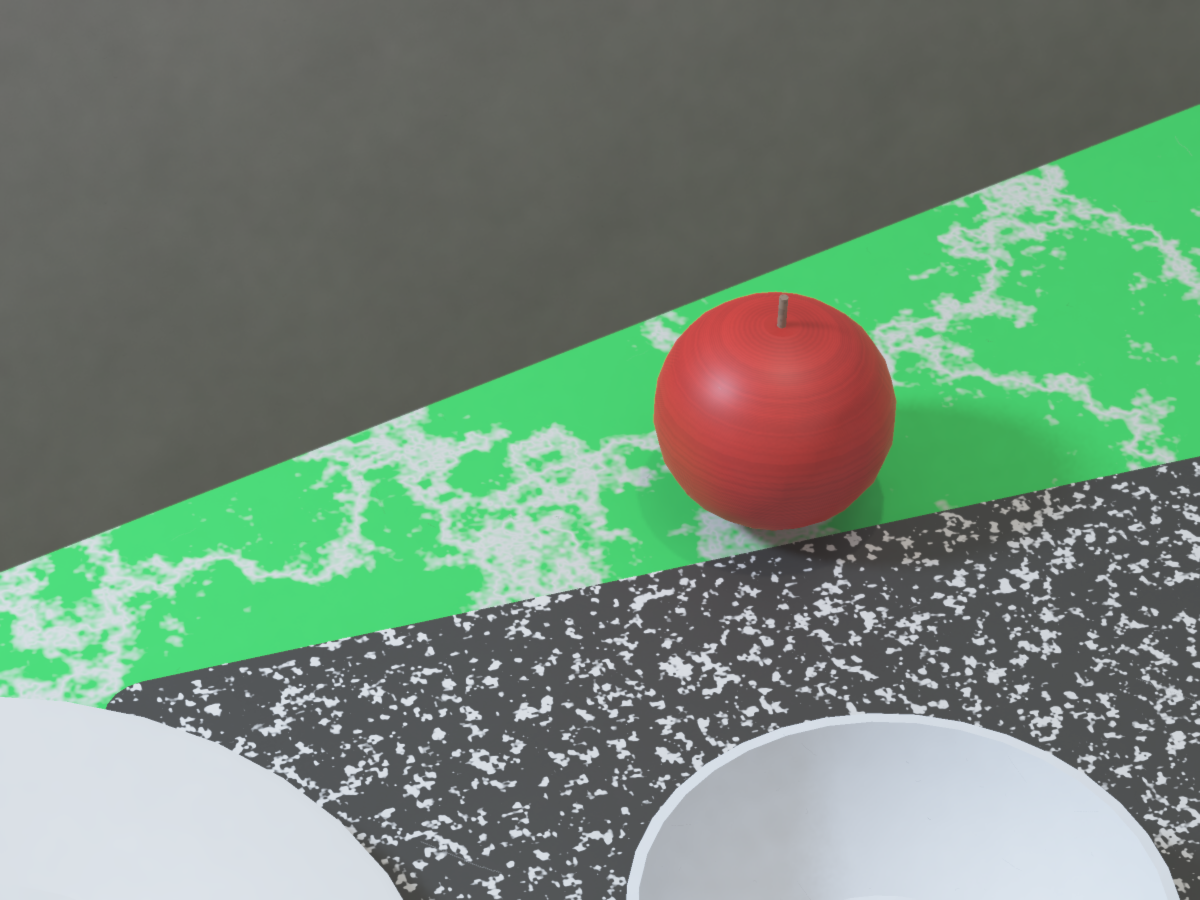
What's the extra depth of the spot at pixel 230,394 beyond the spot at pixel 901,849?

about 607 millimeters

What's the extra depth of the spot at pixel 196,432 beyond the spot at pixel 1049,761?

about 622 millimeters

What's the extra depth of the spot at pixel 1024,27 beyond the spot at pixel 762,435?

about 689 millimeters

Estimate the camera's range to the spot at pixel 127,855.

about 1003 millimeters

